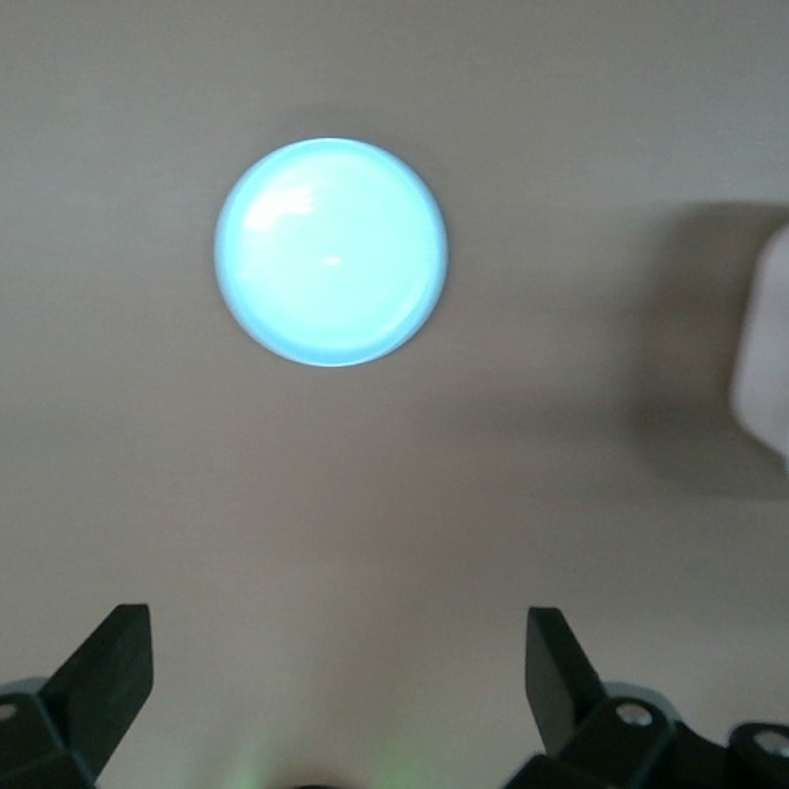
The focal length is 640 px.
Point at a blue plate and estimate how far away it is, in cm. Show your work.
Pixel: (331, 234)
Opposite edges: (216, 252), (446, 252)
Span in pixels = 446 - 216 = 230 px
Physical span: about 19.3 cm
Depth = focal length * physical span / span in pixels = 640 * 19.3 / 230 = 53.7 cm
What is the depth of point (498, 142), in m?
0.52
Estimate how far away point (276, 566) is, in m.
0.62
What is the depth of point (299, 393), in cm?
57.5
